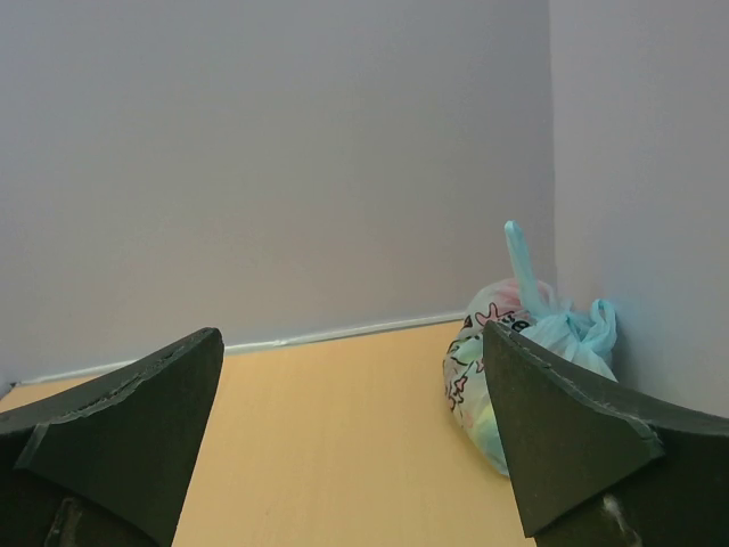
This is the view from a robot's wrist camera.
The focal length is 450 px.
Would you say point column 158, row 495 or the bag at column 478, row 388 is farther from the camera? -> The bag at column 478, row 388
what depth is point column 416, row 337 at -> Approximately 82.9cm
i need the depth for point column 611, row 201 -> Approximately 59.1cm
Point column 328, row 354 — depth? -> Approximately 82.9cm
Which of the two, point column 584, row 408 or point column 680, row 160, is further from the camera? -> Point column 680, row 160
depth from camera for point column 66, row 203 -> Approximately 81.8cm
